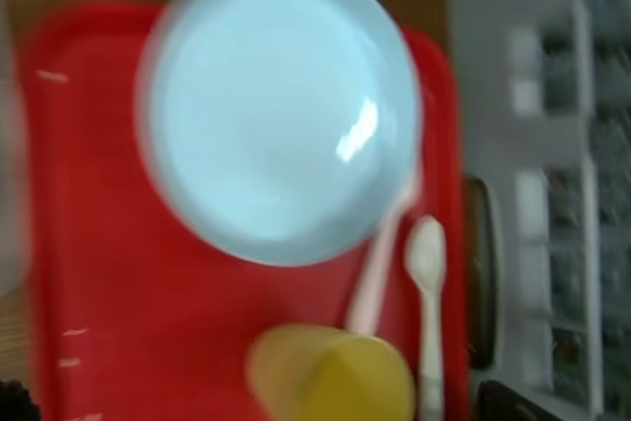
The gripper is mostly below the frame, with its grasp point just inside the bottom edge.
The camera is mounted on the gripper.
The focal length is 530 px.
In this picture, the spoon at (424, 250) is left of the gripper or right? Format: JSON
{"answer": "right"}
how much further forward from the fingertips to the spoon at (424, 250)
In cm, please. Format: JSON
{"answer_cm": 26.5}
